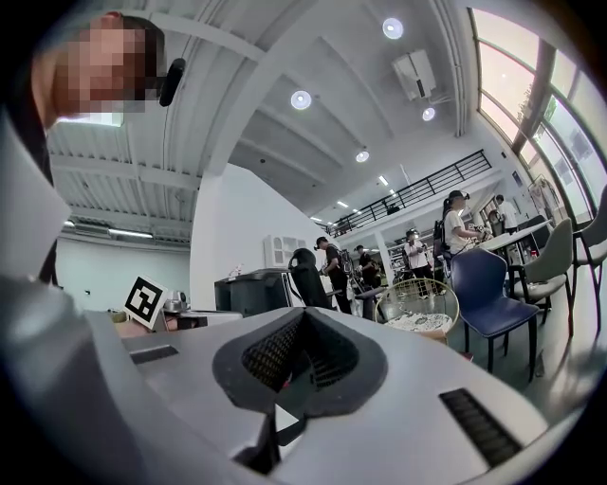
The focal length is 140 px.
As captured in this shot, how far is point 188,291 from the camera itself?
10.562 feet

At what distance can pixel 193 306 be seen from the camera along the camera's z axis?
1.082 meters

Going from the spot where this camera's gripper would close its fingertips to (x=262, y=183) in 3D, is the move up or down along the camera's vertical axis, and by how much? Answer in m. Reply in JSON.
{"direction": "up", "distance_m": 1.435}

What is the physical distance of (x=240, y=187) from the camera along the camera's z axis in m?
2.928

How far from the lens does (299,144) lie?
5.402 meters

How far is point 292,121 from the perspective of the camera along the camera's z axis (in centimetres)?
441.9

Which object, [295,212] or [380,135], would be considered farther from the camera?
[380,135]

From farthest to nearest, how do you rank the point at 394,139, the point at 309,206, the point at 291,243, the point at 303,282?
1. the point at 309,206
2. the point at 394,139
3. the point at 291,243
4. the point at 303,282

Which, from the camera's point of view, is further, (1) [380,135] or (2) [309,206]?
(2) [309,206]

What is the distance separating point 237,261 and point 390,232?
5.820m

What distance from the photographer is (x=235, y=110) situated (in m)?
0.970

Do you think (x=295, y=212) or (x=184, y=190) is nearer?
(x=184, y=190)

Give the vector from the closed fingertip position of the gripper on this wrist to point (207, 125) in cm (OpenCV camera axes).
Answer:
(-112.5, -134.3, 110.5)

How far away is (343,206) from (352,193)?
3.264 feet

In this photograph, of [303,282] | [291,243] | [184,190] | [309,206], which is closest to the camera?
[303,282]

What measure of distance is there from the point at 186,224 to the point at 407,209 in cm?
704.4

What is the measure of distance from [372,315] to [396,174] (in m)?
7.039

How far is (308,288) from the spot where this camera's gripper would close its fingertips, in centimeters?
93.9

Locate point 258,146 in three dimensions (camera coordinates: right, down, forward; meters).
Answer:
(-1.861, -3.607, 4.998)

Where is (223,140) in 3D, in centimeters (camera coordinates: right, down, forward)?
(-87.1, -102.6, 123.3)

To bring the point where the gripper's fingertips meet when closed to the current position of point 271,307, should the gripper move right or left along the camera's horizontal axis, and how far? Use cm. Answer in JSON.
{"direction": "left", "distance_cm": 28.9}

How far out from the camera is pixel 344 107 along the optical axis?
3.895 metres

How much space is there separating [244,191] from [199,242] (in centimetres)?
199.2

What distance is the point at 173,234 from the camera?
3232mm

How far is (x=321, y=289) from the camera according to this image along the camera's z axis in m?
0.885

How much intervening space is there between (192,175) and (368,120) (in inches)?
237.66

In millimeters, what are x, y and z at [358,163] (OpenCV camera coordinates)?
(2511, -3521, 6190)
